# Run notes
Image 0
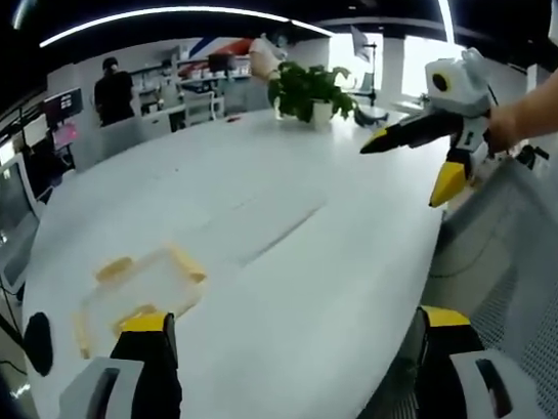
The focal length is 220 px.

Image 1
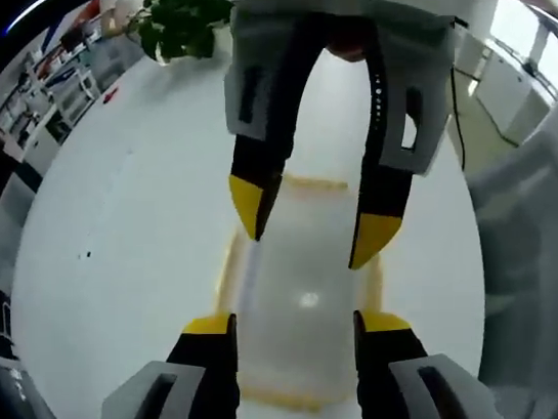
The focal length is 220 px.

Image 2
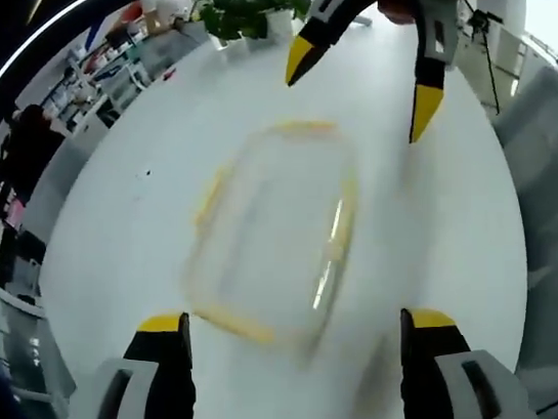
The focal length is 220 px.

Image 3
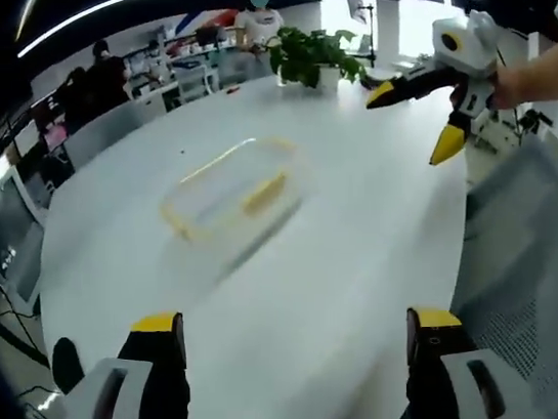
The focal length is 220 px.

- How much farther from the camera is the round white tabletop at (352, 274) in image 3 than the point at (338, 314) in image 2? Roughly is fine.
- 5 cm
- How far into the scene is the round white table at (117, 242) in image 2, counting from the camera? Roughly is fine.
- around 30 cm
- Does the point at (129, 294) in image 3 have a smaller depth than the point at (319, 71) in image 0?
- yes
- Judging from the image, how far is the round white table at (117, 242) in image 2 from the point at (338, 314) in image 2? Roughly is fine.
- around 36 cm
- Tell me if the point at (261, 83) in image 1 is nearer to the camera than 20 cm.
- yes
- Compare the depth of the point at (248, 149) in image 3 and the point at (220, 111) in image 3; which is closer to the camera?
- the point at (248, 149) in image 3
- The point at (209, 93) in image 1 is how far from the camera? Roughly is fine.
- around 41 cm
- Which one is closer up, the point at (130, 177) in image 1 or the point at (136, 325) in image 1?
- the point at (136, 325) in image 1
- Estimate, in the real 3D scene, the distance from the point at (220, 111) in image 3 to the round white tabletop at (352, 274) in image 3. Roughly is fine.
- around 73 cm
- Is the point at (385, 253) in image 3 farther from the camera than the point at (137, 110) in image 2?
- no
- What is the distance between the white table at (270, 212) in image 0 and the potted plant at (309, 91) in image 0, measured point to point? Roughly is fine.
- around 59 cm
